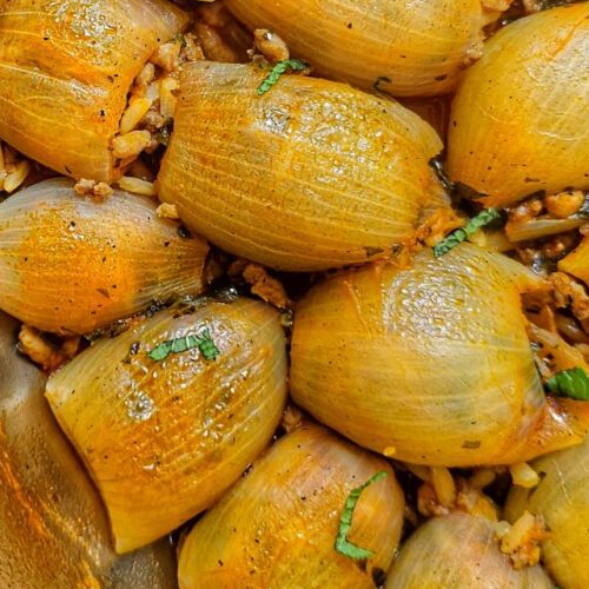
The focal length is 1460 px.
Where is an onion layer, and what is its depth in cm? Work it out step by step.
Pixel: (295, 167)
Edges: (171, 143), (430, 194)
Apparent span = √((430 - 171)² + (194 - 143)²) = 264 px
Real span ≈ 3.9 cm
Depth = focal length × real span / apparent span = 1460 × 3.9 / 264 = 21.6 cm
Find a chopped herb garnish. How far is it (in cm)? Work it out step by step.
Pixel: (348, 522)
Edges: (345, 555), (372, 474)
Apparent span = √((372 - 345)² + (555 - 474)²) = 85 px
Real span ≈ 1.3 cm
Depth = focal length × real span / apparent span = 1460 × 1.3 / 85 = 22.3 cm
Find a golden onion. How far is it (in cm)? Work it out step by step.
Pixel: (427, 359)
Edges: (297, 323), (567, 419)
Apparent span = √((567 - 297)² + (419 - 323)²) = 287 px
Real span ≈ 4.3 cm
Depth = focal length × real span / apparent span = 1460 × 4.3 / 287 = 21.9 cm
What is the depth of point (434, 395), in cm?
21.4
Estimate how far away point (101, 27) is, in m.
0.219
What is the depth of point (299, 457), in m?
0.224
